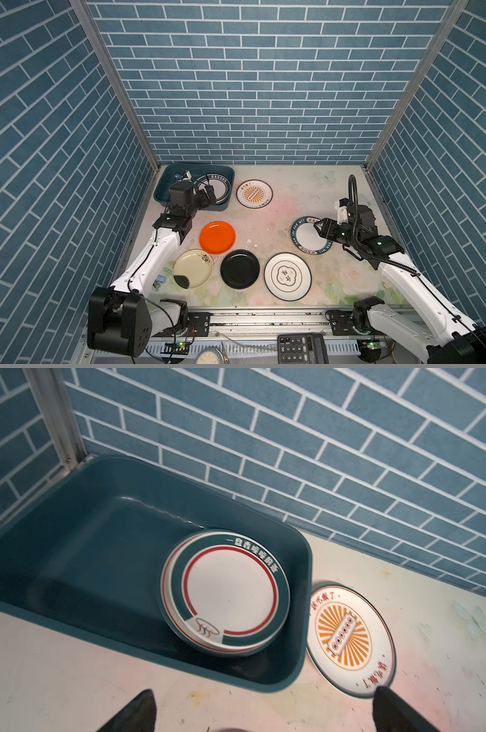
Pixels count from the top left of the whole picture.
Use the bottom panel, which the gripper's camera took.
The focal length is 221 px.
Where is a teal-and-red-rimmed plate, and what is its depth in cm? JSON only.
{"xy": [229, 593], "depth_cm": 33.1}
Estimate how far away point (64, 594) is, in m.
0.281
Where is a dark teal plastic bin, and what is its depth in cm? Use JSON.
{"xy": [75, 559], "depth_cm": 30.7}
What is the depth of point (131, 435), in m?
0.407
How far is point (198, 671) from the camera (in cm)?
22.2
